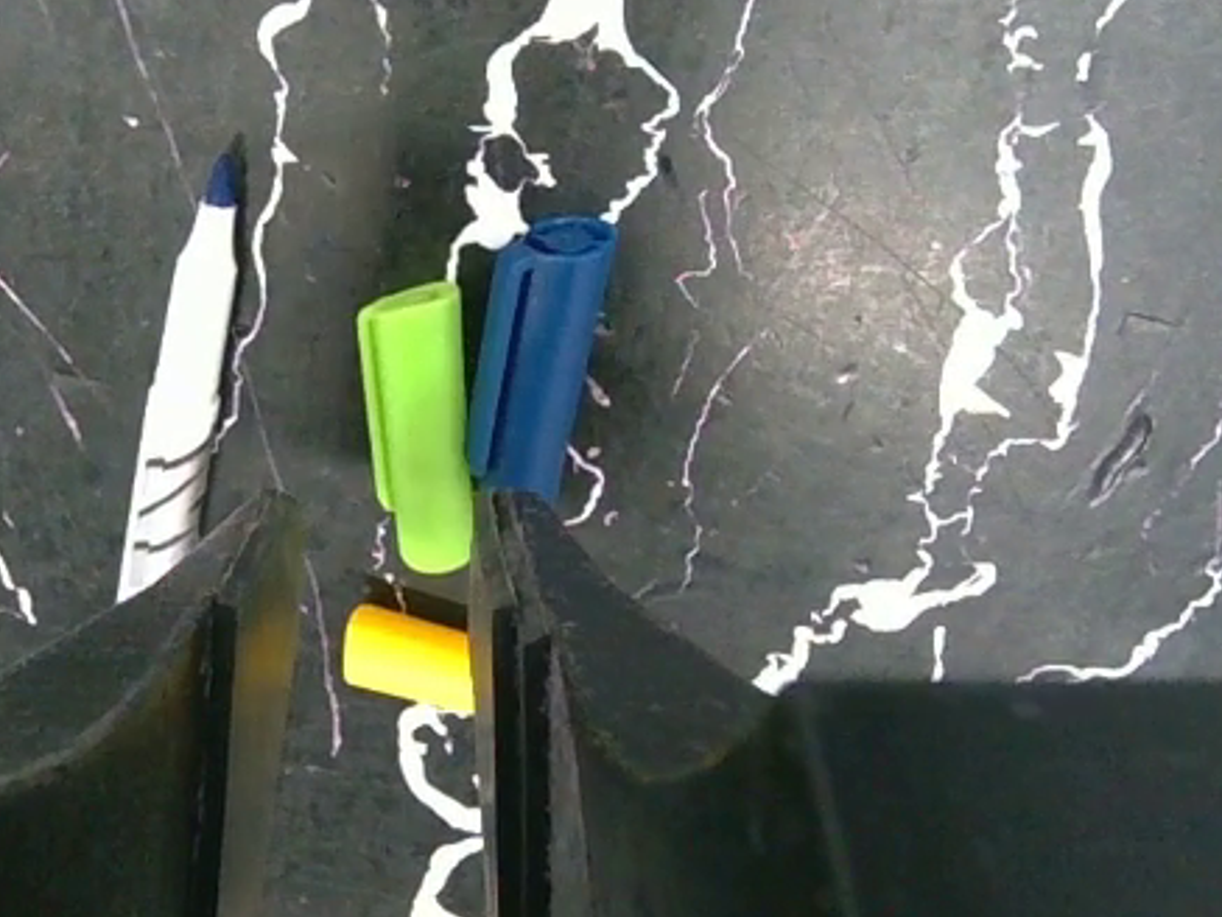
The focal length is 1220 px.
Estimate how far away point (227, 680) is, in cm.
11.1
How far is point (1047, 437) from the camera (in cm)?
16.1
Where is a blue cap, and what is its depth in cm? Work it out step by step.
Position in the image: (549, 280)
Edges: (481, 341), (585, 361)
Span in pixels = √((585 − 481)² + (361 − 341)²) = 106 px
Real span ≈ 1.4 cm
Depth = focal length × real span / span in pixels = 1220 × 1.4 / 106 = 16.1 cm
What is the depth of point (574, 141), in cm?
15.3
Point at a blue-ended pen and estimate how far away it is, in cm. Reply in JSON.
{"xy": [188, 378], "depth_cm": 16.8}
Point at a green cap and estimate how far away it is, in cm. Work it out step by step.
Position in the image: (409, 322)
Edges: (370, 432), (462, 426)
Span in pixels = √((462 − 370)² + (432 − 426)²) = 92 px
Real span ≈ 1.3 cm
Depth = focal length × real span / span in pixels = 1220 × 1.3 / 92 = 17.2 cm
